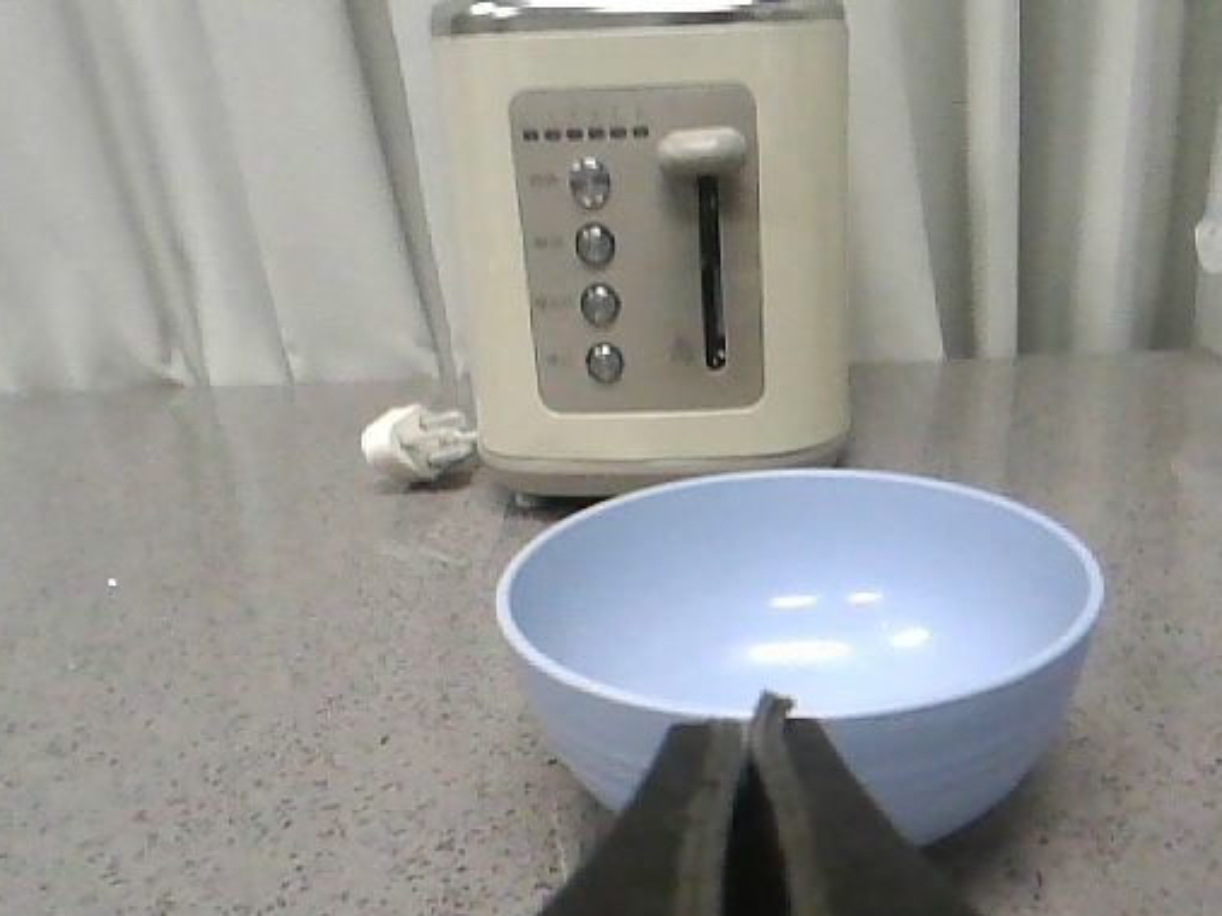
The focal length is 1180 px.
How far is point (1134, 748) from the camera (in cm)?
29.6
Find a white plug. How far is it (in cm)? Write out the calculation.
Pixel: (415, 444)
Opposite edges: (420, 406), (420, 480)
Apparent size = 480 - 406 = 74 px
True size: about 3.2 cm
Depth = focal length * true size / apparent size = 1180 * 3.2 / 74 = 51.0 cm
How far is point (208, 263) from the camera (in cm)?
67.0
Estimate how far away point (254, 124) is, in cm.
64.0
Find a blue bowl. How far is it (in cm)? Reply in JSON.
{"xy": [919, 613], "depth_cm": 31.8}
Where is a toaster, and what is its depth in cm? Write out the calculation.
Pixel: (647, 155)
Opposite edges: (460, 248), (843, 246)
Apparent size = sqrt((843 - 460)^2 + (248 - 246)^2) = 383 px
True size: about 13.8 cm
Depth = focal length * true size / apparent size = 1180 * 13.8 / 383 = 42.5 cm
